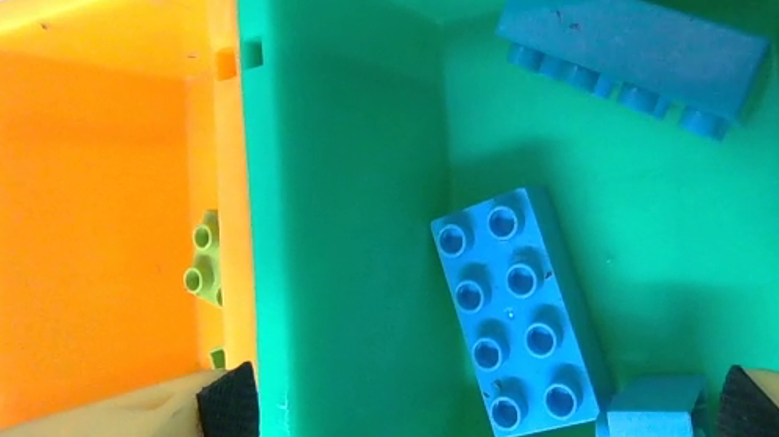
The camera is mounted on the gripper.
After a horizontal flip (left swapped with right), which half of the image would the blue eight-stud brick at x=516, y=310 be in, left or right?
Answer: Left
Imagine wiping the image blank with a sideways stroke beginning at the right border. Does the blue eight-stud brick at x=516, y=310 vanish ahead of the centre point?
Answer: Yes
